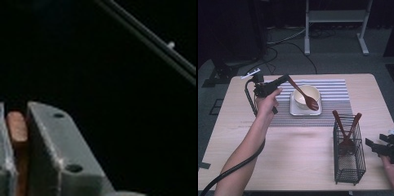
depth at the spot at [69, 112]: 148 cm
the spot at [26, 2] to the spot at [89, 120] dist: 50 cm
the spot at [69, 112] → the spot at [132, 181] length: 30 cm
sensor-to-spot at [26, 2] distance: 157 cm
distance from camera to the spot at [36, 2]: 156 cm
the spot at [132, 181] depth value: 140 cm
